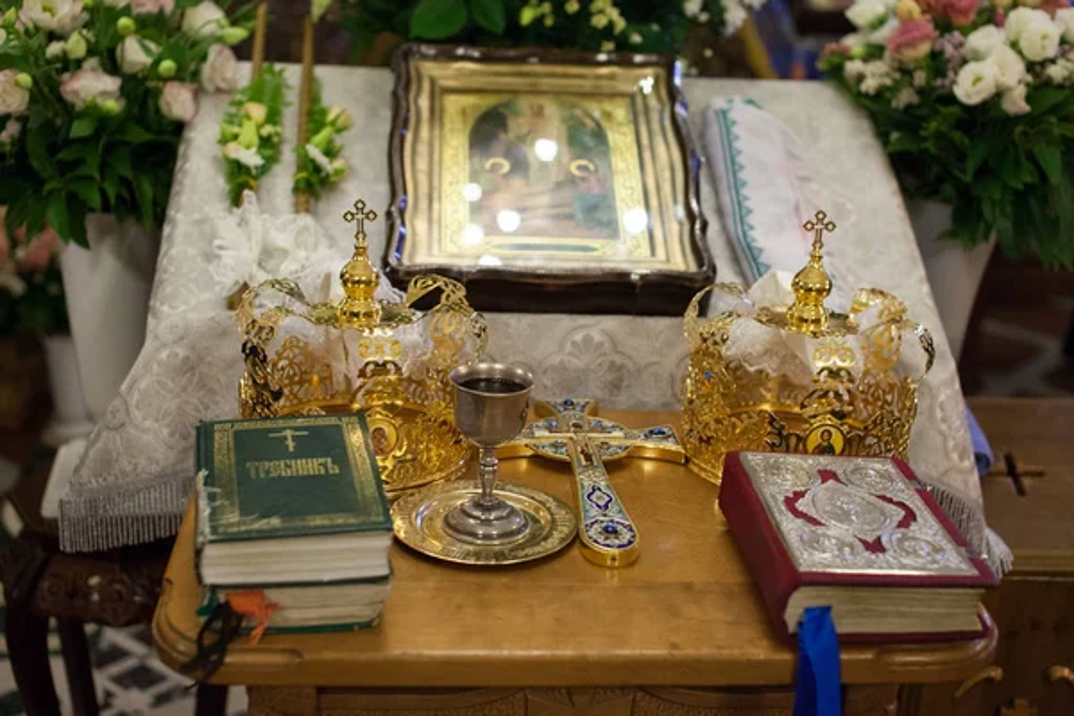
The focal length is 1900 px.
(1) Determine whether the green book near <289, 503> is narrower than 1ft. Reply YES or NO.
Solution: YES.
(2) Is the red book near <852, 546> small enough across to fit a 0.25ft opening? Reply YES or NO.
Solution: NO.
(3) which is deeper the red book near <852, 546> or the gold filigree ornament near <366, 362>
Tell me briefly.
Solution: The gold filigree ornament, I'd say.
